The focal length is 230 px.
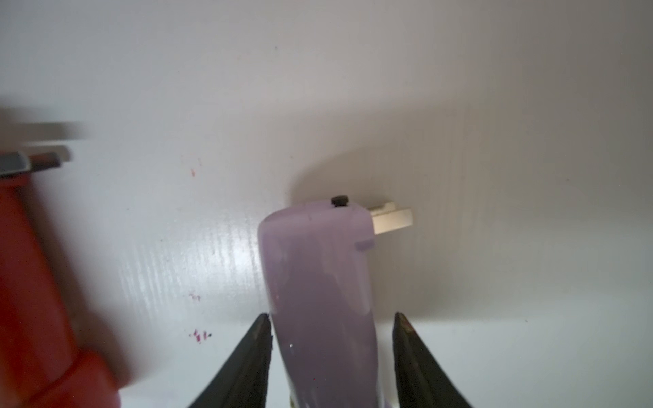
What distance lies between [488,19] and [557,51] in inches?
1.19

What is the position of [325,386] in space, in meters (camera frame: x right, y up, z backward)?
(-0.002, -0.063, -0.083)

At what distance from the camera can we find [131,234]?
0.324ft

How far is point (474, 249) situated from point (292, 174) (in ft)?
0.289

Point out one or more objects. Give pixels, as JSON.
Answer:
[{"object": "purple flashlight", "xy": [318, 283]}]

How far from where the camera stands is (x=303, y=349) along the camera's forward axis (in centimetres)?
8.1

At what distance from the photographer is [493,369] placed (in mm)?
121

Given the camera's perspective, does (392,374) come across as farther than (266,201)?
Yes

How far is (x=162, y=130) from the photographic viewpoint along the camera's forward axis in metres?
0.090

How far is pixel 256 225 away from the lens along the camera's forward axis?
10.0 cm

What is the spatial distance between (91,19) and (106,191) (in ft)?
0.192

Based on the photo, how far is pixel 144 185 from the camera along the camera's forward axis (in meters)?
0.094

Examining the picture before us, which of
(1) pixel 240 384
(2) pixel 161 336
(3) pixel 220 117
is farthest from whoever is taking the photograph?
(2) pixel 161 336

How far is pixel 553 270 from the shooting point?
4.26 inches

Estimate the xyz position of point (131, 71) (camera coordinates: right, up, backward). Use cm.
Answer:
(-7.5, 4.5, -8.5)

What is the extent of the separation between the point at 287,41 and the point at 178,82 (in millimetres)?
44

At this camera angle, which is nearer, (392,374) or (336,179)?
(336,179)

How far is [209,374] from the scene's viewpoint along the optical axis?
0.384 ft
